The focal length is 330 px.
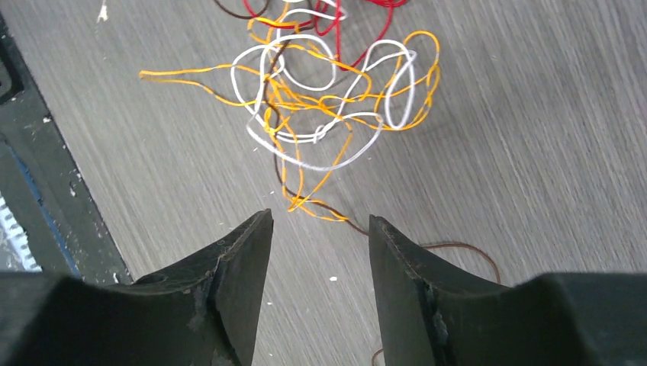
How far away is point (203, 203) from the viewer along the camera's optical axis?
272 mm

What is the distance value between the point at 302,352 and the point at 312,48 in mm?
239

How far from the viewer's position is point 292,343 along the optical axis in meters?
0.276

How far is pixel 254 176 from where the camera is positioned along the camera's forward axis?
25.4cm

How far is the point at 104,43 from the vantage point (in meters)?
0.266

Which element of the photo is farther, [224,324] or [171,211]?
[171,211]

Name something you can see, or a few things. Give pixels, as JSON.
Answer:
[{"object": "cables", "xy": [328, 91]}]

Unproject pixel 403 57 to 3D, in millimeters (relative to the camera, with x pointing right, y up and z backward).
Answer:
(49, 80, -208)

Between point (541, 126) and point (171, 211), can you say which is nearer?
point (541, 126)

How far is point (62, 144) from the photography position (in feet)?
0.982

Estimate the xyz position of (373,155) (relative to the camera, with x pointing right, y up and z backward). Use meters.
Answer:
(0.033, 0.020, -0.226)

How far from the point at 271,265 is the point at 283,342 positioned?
0.070 meters

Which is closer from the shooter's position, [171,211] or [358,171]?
[358,171]

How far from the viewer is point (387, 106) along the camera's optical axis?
0.711 ft

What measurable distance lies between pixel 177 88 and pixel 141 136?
56 millimetres

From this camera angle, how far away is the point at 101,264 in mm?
317

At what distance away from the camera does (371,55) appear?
0.699ft

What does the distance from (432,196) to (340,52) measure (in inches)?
4.48
